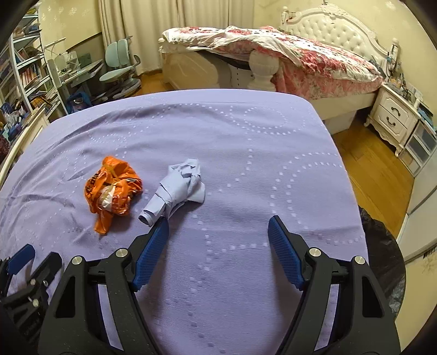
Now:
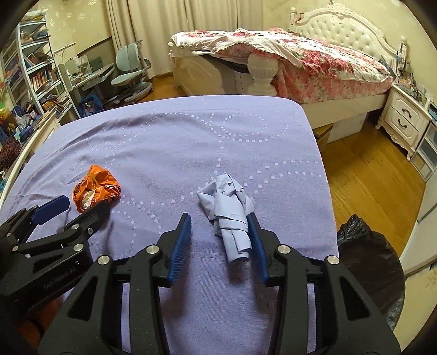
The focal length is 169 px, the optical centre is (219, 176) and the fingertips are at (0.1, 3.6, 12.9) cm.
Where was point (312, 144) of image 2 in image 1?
[329, 138]
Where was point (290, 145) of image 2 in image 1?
[311, 138]
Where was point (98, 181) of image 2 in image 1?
[117, 174]
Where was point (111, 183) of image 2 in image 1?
[131, 176]
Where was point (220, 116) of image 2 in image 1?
[240, 109]
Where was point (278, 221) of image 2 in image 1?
[318, 207]
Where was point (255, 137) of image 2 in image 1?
[279, 130]
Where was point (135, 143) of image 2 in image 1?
[149, 135]
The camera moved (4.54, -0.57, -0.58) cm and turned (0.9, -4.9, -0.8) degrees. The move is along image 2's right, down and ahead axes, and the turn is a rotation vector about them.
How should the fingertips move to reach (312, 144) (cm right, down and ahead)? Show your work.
In image 1: (329, 138)
Lens distortion: too large to triangulate
Depth ≈ 16.8 cm
Right of the camera ≈ 10.6 cm
Down from the camera ≈ -3.7 cm
From the fingertips = (right, down, depth) − fingertips = (10.6, -3.7, 16.8) − (0.1, 3.6, 12.9) = (10.5, -7.3, 3.9) cm
Between the fingers? no
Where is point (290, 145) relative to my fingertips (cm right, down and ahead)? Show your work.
In image 1: (311, 138)
Lens distortion: too large to triangulate
Depth ≈ 17.0 cm
Right of the camera ≈ 7.7 cm
Down from the camera ≈ -3.4 cm
From the fingertips = (right, down, depth) − fingertips = (7.7, -3.4, 17.0) − (0.1, 3.6, 12.9) = (7.6, -7.0, 4.1) cm
Between the fingers? no
